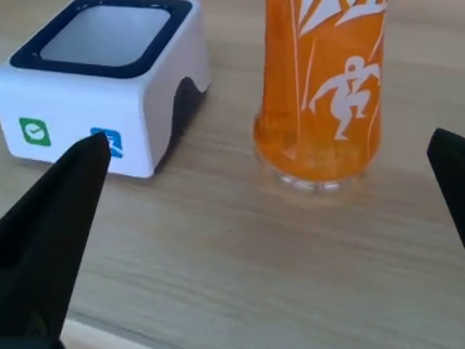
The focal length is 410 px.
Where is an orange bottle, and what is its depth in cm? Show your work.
Location: (316, 124)
Edges: (266, 57), (382, 63)
Apparent size = sqrt((382 - 266)^2 + (63 - 57)^2) = 116 px
Real size: about 4.9 cm
Depth = focal length * real size / apparent size = 410 * 4.9 / 116 = 17.3 cm
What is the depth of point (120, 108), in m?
0.20
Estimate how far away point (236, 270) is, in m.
0.19
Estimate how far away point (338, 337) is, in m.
0.17
